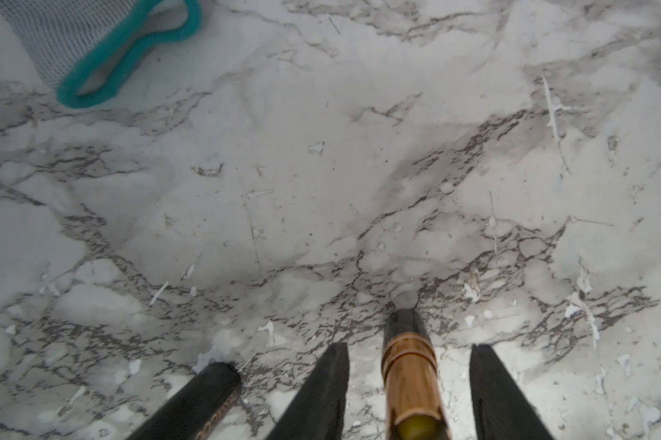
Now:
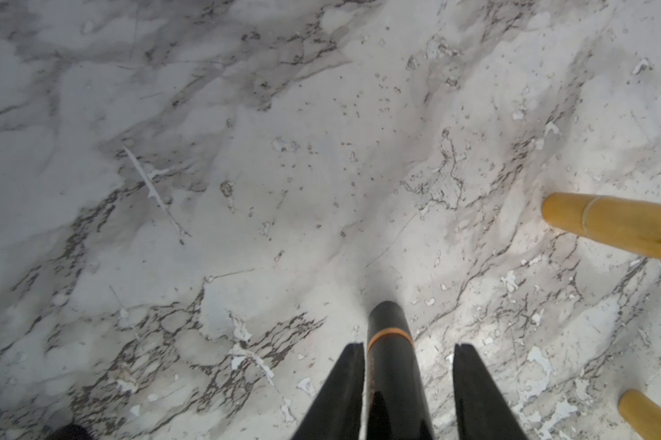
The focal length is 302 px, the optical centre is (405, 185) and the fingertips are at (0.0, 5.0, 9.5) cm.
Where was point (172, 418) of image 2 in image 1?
[498, 343]
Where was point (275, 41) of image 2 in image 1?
out of view
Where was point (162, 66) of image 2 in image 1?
[593, 21]
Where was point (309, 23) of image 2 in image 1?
out of view
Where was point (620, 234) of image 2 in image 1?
out of view
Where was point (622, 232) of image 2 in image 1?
out of view
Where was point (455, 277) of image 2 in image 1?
out of view
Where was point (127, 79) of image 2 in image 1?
[563, 22]
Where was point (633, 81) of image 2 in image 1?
out of view
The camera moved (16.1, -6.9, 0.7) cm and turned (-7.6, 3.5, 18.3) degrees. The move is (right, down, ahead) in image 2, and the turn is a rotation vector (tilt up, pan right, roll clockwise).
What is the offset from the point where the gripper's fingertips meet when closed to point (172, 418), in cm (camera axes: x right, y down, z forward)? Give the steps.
Same point in image 1: (498, 343)
Lens distortion: small
Corrected for the turn = (498, 343) rotated by (7.6, -3.5, -18.3) degrees = (510, 262)
Disparity in x = 510 - 172 = 338 px
Pixels from centre = 510 - 405 = 105 px
Depth = (focal length * move right - pixels from centre * move ahead) / disparity = (302 * 16.1 - 105 * 0.7) / 338 = (4862.2 - 73.5) / 338 = 4788.7 / 338 = 14.2 cm
Right of the camera ~ -11.0 cm
Down from the camera ~ 10.3 cm
From the fingertips = (right, down, depth) - fingertips = (-11.0, 10.3, 14.2) - (0.0, 5.0, 9.5) = (-11.0, 5.3, 4.7) cm
Between the fingers? no
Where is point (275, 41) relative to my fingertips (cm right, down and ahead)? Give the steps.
Same point in image 1: out of view, so can't triangulate
Depth by eye ~ 14.0 cm
Right of the camera ~ -6.0 cm
Down from the camera ~ -6.3 cm
From the fingertips = (right, down, depth) - fingertips = (-6.0, -6.3, 14.0) - (0.0, 5.0, 9.5) = (-6.0, -11.3, 4.5) cm
Between the fingers? no
